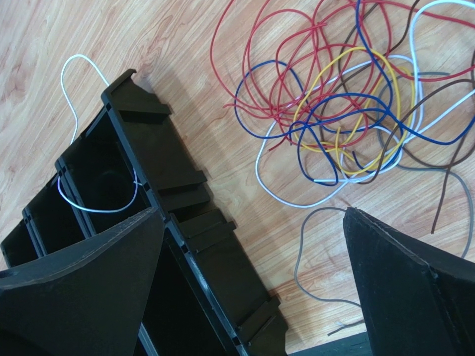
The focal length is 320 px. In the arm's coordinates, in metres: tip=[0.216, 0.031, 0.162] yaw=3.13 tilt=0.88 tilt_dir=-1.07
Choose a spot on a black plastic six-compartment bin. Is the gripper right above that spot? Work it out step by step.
Black plastic six-compartment bin: pixel (212, 305)
Where the gripper would land: (343, 176)
Gap right in the picture ~ -0.089 m
Gap up in the picture ~ -0.109 m
Picture right, in the arm's axes = (cos(yaw), sin(yaw)) = (cos(3.13), sin(3.13)) = (-1.000, 0.012)
Picture up, in the arm's axes = (-sin(yaw), cos(yaw)) = (-0.012, -1.000)
Move = gap right * picture right + gap up * picture up = -0.089 * (-1.000, 0.012) + (-0.109) * (-0.012, -1.000) = (0.090, 0.108) m
Goal = tip + move = (0.216, 0.031) + (0.090, 0.108) = (0.306, 0.139) m
Distance to move = sqrt(0.090**2 + 0.108**2) = 0.141 m
Lined up (within 0.02 m)? 0.141 >= 0.02, so no
